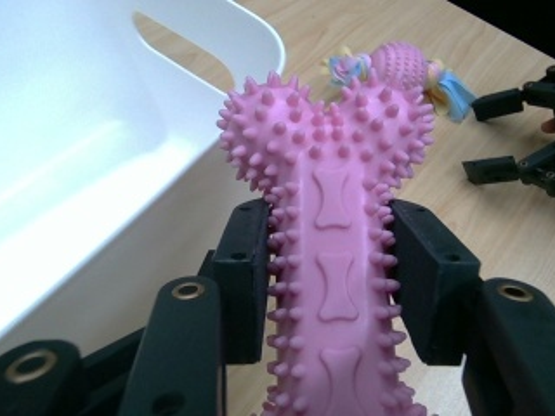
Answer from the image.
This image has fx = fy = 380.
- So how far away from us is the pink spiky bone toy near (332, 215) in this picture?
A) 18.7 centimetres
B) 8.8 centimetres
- B)
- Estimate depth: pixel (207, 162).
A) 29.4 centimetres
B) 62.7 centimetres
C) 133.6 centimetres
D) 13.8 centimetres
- D)
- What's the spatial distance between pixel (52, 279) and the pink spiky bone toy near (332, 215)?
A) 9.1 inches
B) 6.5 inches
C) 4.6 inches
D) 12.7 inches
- A)
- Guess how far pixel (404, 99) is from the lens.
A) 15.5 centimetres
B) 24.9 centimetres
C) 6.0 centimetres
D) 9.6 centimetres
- D)
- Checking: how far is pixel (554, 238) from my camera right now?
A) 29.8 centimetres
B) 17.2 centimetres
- A)
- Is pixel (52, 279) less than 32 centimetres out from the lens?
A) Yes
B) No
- A)
